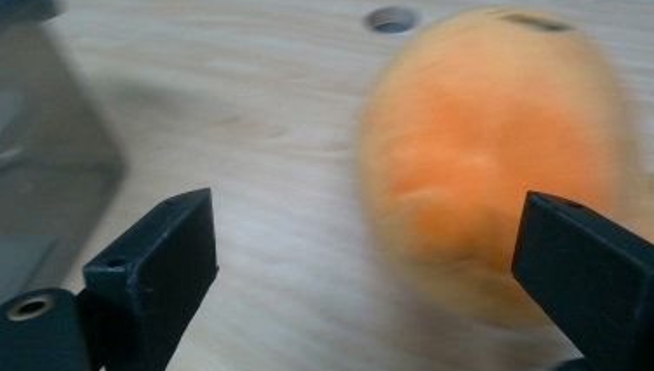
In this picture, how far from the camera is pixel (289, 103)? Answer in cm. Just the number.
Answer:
29.9
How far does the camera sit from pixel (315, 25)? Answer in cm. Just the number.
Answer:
36.7
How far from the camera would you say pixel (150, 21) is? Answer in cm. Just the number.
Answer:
41.4
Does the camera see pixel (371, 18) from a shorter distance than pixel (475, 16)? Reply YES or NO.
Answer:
NO
